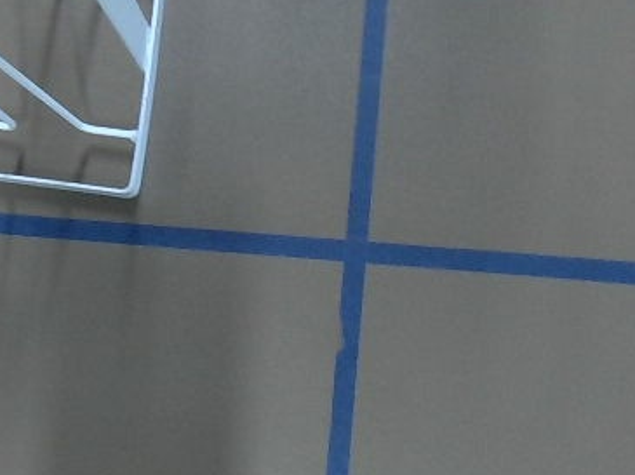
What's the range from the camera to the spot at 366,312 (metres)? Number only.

0.364

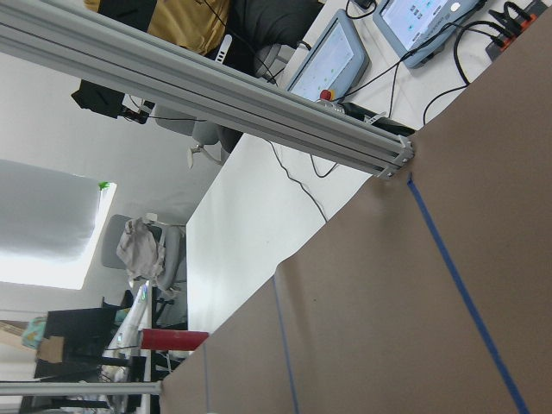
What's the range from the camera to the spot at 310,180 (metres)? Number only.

1.008

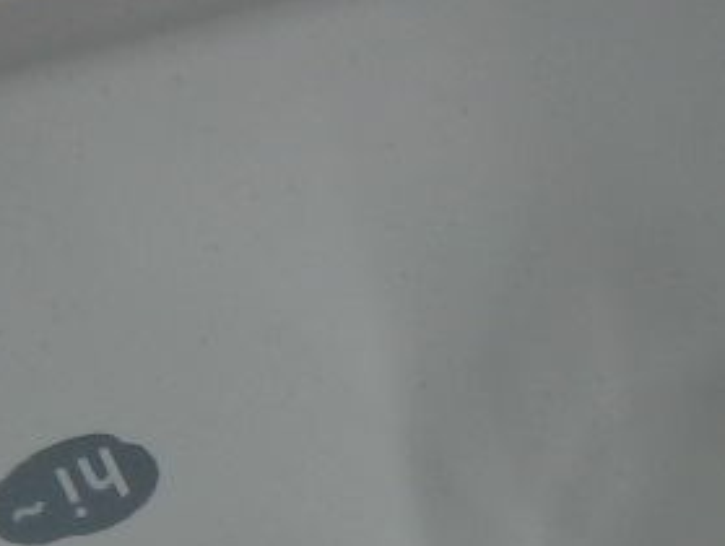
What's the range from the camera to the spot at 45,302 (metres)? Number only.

0.204

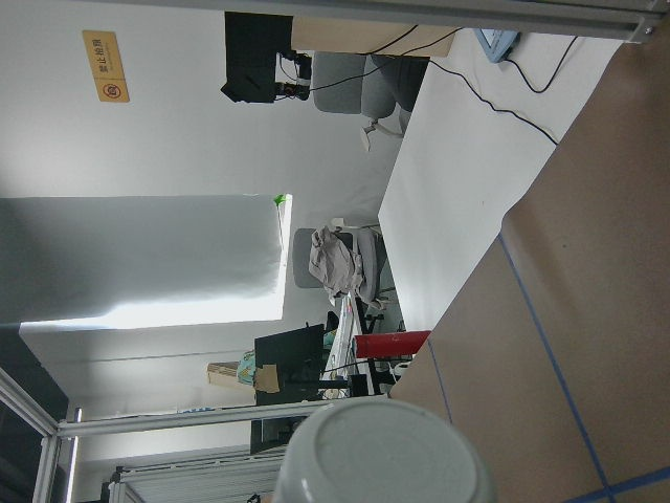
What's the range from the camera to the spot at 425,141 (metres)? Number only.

1.371

